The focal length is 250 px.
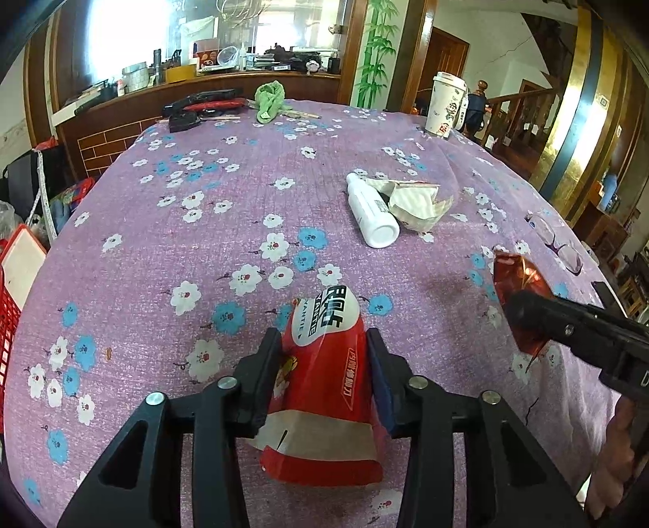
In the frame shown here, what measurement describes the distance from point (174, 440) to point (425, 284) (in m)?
0.19

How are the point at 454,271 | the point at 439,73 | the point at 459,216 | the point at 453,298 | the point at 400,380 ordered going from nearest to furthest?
1. the point at 400,380
2. the point at 453,298
3. the point at 454,271
4. the point at 459,216
5. the point at 439,73

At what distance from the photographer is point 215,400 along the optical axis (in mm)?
68

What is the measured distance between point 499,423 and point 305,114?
0.59 m

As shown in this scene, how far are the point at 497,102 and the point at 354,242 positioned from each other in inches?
123.06

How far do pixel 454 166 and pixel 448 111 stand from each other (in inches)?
9.23

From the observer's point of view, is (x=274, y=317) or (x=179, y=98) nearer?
(x=274, y=317)

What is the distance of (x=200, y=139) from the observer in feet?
1.12

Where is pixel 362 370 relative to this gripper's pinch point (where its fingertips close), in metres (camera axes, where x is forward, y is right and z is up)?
(-0.035, 0.017, -0.006)

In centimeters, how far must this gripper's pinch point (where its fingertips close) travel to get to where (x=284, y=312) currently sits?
3.6

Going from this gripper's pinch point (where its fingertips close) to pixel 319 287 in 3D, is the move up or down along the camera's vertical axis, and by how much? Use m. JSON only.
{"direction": "up", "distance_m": 0.023}

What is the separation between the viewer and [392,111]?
85.0 cm

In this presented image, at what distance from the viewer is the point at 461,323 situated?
165 millimetres

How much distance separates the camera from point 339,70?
25.63 inches

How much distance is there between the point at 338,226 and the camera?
8.71 inches

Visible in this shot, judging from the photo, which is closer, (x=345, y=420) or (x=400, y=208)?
(x=345, y=420)

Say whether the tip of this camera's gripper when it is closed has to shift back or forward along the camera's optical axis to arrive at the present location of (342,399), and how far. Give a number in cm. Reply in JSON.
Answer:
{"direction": "back", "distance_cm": 4.6}

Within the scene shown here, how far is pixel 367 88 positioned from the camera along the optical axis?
81.4cm

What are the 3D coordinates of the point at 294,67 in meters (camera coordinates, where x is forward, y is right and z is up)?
(0.586, -0.090, 0.634)

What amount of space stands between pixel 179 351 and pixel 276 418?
0.265 ft

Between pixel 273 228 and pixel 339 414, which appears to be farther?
pixel 273 228

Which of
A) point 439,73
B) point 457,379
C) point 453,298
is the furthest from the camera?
point 439,73

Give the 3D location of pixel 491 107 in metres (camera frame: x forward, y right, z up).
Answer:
(1.940, 1.966, 1.904)

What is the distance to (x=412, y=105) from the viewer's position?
76.5 cm

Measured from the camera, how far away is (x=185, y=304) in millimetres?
147

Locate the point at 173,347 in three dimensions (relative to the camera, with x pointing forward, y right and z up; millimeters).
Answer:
(126, -90, -47)

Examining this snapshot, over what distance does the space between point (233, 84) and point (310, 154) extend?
0.56 m
